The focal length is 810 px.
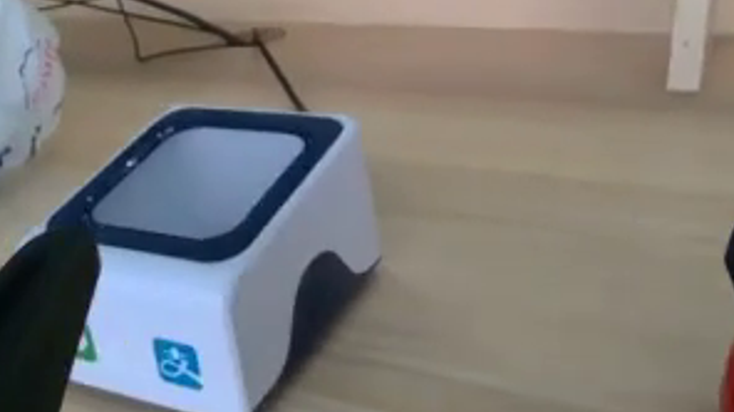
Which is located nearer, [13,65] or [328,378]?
[328,378]

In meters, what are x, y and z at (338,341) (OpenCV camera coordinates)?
(-0.011, 0.052, 0.307)

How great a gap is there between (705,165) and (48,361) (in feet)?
1.155

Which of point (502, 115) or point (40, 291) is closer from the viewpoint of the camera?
point (40, 291)

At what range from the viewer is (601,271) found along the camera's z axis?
32.3 cm

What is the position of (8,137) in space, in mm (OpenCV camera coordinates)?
(-196, -37, 446)

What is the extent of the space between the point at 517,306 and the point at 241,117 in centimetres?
13.2

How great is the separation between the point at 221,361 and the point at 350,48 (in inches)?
15.49

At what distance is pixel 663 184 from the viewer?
0.376 metres

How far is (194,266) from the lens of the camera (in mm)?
252

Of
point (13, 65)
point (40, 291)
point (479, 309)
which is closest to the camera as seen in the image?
point (40, 291)

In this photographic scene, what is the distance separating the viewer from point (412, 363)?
29.2 cm

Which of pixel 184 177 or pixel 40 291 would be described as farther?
pixel 184 177

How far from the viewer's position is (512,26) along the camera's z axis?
23.57 inches

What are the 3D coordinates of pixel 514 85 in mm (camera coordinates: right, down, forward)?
(89, -72, 501)

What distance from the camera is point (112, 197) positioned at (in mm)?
300

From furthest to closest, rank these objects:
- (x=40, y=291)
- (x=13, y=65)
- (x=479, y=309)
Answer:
(x=13, y=65) > (x=479, y=309) > (x=40, y=291)

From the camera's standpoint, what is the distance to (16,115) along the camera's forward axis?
449 mm

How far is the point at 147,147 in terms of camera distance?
32.3 cm

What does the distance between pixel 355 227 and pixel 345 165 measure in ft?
0.087

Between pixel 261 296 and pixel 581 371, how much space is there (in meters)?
0.112

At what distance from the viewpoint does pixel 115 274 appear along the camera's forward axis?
0.841ft

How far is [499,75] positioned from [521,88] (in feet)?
0.094
